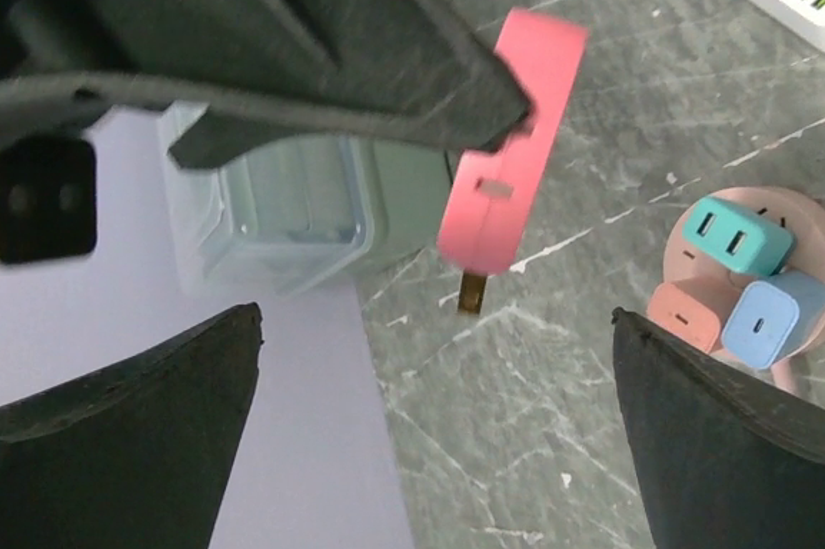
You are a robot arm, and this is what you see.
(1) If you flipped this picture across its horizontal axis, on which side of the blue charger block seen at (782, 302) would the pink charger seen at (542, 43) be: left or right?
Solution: left
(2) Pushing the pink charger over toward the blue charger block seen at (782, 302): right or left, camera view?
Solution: right
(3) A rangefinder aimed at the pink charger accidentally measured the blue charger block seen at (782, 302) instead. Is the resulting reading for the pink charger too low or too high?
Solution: too high
